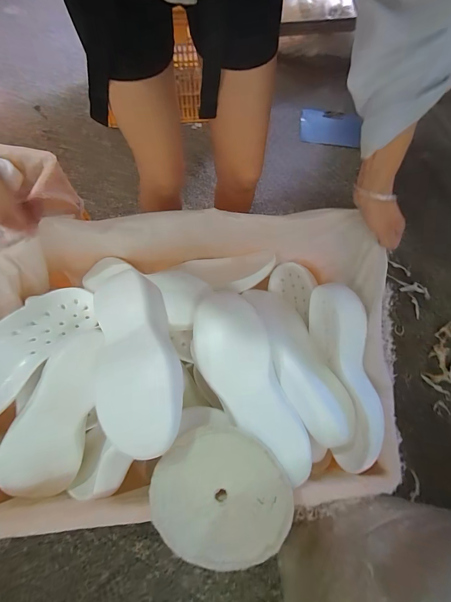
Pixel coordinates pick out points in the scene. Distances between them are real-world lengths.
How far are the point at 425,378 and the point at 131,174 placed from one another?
127.7 centimetres

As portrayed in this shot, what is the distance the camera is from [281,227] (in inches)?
19.27

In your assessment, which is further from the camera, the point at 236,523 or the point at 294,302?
the point at 294,302

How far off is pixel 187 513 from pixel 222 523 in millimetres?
50

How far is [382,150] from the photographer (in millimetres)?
360

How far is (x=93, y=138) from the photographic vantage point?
1251mm

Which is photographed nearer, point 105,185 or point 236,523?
point 236,523

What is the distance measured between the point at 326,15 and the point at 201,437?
1886 mm

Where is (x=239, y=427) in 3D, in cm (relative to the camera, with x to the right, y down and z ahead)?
(1.9, 17.8, 40.1)

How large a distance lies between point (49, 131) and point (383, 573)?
5.785 ft

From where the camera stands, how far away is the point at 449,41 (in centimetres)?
27.4

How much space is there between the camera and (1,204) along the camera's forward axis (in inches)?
15.67

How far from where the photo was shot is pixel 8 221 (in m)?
0.42

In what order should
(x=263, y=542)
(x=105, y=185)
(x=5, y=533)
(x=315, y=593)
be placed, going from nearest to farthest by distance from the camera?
(x=263, y=542) < (x=5, y=533) < (x=315, y=593) < (x=105, y=185)

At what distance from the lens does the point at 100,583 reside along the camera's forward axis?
2.181 feet

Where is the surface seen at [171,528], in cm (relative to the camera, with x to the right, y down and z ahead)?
(-7.4, 30.9, 38.8)

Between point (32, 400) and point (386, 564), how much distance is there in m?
0.64

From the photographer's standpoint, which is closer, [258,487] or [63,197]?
[258,487]

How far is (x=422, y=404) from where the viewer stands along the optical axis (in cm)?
84.0

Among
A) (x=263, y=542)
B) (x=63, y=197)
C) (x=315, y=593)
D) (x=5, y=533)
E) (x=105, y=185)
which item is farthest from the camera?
(x=105, y=185)

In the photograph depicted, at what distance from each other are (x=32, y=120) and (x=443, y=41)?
63.78 inches

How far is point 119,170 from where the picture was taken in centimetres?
118.1

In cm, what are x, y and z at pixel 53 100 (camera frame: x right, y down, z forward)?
(-81.8, -95.0, 135.6)
